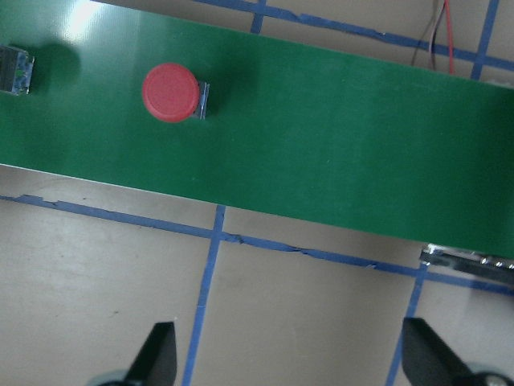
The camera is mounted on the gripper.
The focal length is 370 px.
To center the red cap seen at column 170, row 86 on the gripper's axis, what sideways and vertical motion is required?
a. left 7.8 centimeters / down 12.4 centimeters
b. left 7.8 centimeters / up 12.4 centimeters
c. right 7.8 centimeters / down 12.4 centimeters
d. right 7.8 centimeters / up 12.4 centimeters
b
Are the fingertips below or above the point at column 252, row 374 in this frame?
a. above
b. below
a
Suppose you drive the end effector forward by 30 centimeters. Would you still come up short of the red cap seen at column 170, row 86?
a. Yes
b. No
b
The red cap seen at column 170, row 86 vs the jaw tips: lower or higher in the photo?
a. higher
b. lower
a
